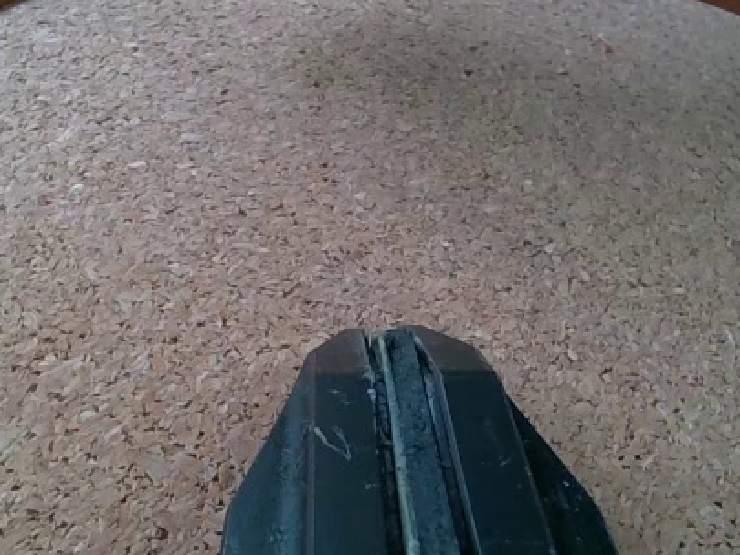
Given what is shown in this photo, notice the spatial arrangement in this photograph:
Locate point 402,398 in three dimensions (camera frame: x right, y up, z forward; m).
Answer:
(0.003, -0.013, 0.077)

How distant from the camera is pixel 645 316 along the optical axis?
5.09 inches

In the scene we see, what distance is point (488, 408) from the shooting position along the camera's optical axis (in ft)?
0.24

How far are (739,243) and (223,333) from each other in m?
0.10

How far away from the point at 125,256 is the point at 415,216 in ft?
0.18

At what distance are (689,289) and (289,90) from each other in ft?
0.30

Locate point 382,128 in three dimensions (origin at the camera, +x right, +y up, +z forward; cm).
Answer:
(0.3, 3.2, 15.6)

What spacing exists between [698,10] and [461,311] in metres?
0.15

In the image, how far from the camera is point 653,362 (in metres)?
0.12

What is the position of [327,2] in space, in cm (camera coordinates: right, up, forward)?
(-1.1, 7.3, 19.2)

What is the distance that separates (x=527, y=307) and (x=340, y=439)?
0.07 metres

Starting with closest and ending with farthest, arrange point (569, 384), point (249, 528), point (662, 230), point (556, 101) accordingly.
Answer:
point (249, 528)
point (569, 384)
point (662, 230)
point (556, 101)

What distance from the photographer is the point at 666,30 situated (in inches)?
8.20

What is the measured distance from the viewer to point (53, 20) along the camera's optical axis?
16.6 cm

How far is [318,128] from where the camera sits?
153 millimetres

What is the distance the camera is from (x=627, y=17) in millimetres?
210

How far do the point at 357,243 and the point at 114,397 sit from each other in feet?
0.17

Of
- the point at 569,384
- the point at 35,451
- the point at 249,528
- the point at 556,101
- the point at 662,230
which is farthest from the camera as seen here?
the point at 556,101

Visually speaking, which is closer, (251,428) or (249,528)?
(249,528)

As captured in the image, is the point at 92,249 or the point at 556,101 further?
the point at 556,101

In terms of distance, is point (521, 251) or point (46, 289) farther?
point (521, 251)

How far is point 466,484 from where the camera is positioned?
0.06 meters

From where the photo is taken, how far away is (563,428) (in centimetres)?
11.0
